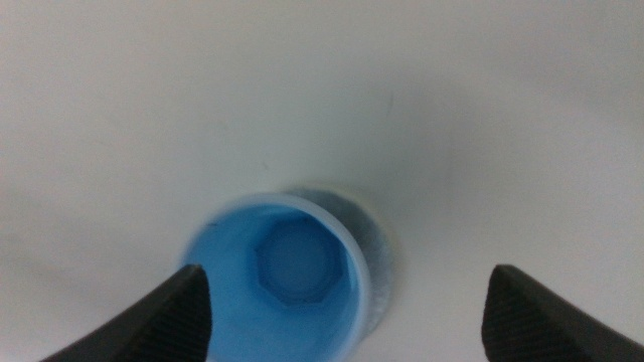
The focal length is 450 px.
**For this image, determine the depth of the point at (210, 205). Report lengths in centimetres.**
24.0 cm

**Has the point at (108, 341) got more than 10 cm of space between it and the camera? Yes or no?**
no

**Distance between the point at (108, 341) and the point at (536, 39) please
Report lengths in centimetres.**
22.9 cm

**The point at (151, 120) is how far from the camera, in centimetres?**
24.1 cm

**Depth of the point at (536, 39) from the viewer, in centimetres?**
22.6 cm

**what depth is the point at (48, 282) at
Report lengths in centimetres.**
24.5 cm

